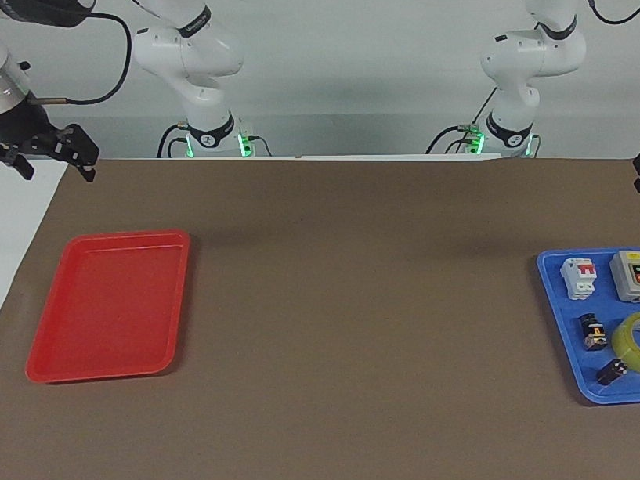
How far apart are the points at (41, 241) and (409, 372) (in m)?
0.857
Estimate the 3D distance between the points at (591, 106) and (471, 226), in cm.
115.5
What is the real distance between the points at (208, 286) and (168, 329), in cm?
12.1
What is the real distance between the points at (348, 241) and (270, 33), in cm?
92.4
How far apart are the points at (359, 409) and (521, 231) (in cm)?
55.5
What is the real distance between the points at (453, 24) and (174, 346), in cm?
135.3
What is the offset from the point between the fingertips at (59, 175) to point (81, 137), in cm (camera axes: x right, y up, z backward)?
7.4, 4.0, 7.2
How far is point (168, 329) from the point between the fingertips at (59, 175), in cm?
34.9
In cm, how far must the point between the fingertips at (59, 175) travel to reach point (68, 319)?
36.1
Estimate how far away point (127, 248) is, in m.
1.059
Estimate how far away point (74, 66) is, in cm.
167.9
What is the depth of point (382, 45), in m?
1.673
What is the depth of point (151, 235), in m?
1.058
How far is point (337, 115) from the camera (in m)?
1.903
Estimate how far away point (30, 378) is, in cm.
86.7
